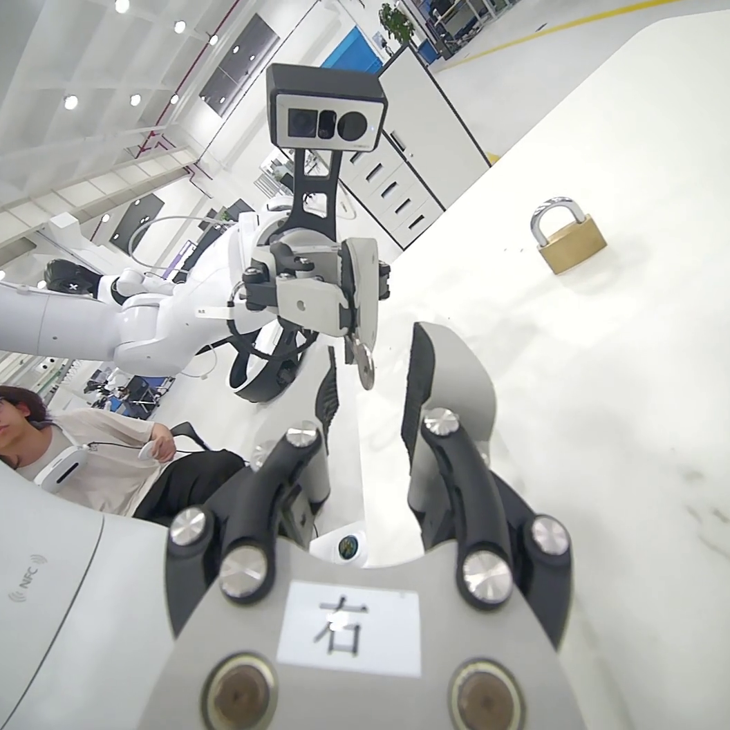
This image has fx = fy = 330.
Using column numbers that increase to the right, is the column of the white label at (x=334, y=627) the bigger number compared with the brass padlock at (x=577, y=242)?
no
Would a stick that only spans the distance from the camera to the brass padlock at (x=577, y=242) be long enough to touch the white label at (x=334, y=627) from the camera?
yes
In a camera frame with z pointing forward, is the z-offset from the brass padlock at (x=577, y=242) to the white label at (x=334, y=627) negative or positive?
negative
To put a marker next to the white label at (x=334, y=627) on the side nearest the brass padlock at (x=577, y=242), should it go on the right or left of the white label at (x=334, y=627) in the photo?
right
